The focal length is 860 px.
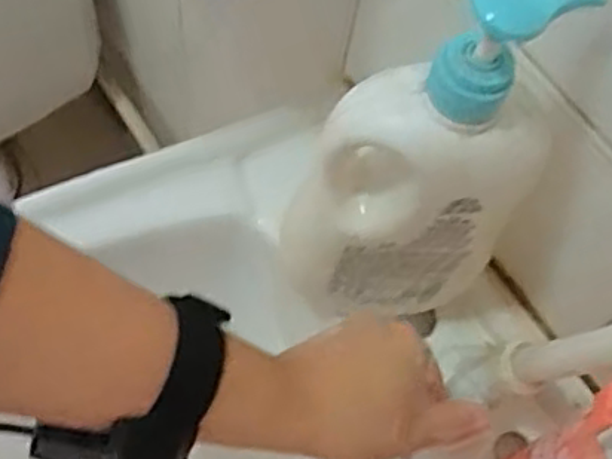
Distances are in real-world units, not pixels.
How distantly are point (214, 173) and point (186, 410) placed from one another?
273 mm

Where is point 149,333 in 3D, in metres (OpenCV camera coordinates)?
(-0.058, 0.039, 0.318)

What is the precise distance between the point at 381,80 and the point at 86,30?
0.693 metres

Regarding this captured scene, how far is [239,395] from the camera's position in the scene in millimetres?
344

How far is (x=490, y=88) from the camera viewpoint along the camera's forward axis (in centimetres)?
36.7

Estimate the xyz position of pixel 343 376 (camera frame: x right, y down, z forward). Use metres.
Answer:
(0.016, 0.064, 0.378)

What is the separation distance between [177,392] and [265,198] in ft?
0.910

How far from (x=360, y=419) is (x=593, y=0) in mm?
197

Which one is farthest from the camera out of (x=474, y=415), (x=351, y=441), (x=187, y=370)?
(x=474, y=415)

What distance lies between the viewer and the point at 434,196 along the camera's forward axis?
412mm

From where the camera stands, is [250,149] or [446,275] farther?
[250,149]

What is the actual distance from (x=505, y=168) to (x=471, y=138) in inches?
1.07

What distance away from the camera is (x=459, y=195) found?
41.0 cm

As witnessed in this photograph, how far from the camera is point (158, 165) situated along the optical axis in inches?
22.73

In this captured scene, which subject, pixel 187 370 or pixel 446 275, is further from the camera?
pixel 446 275

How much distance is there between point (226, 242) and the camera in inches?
22.96

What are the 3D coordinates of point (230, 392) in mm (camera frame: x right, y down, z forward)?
(-30, 65, 342)

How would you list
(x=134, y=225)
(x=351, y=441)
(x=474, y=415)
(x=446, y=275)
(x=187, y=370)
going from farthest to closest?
(x=134, y=225), (x=446, y=275), (x=474, y=415), (x=351, y=441), (x=187, y=370)

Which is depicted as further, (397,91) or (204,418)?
(397,91)

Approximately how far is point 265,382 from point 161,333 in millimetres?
54

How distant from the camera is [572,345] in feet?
1.363

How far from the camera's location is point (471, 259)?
47.9 centimetres

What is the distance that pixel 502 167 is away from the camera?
40.3 cm
